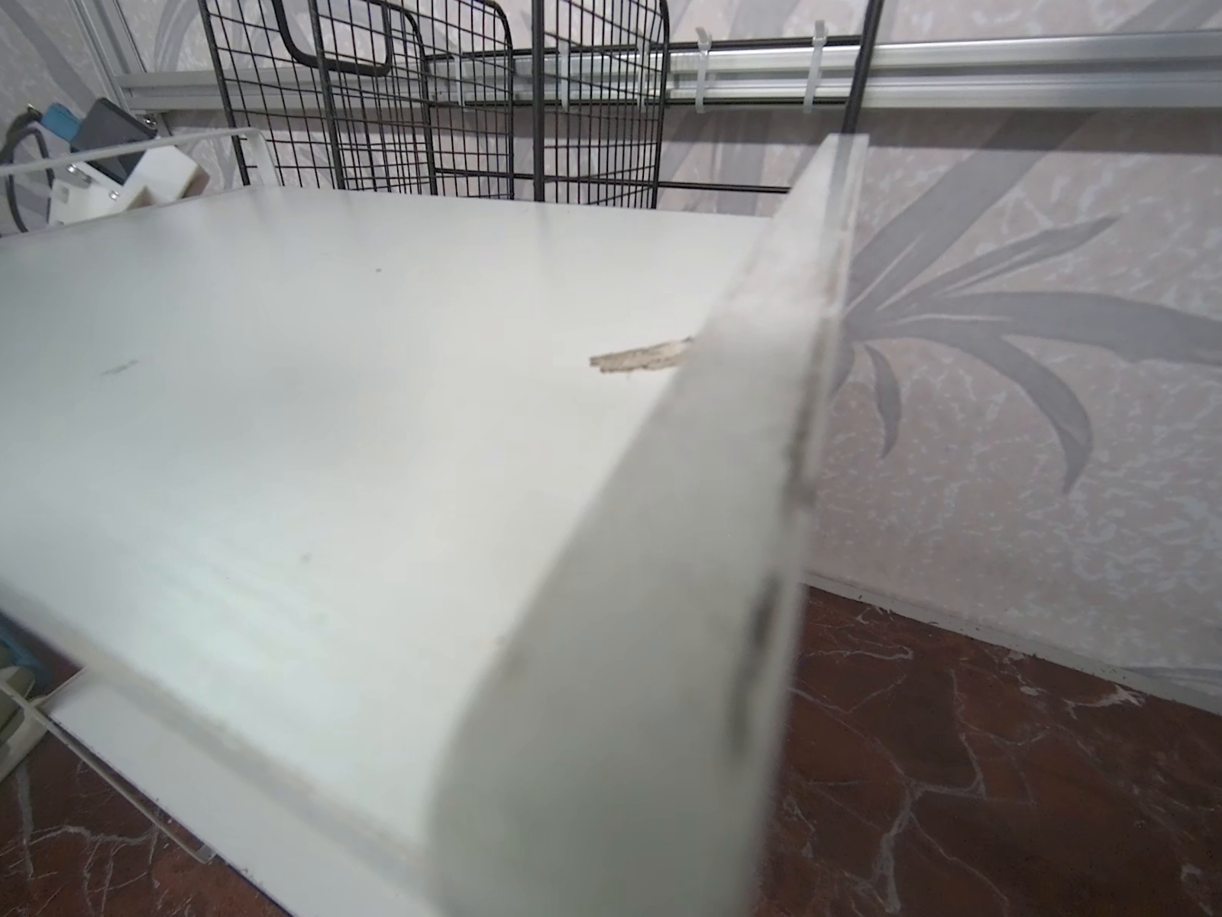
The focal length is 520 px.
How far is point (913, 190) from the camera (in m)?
0.347
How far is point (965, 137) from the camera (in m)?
0.322
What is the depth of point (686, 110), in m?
0.379
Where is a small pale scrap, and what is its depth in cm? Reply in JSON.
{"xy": [650, 358], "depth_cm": 9.2}
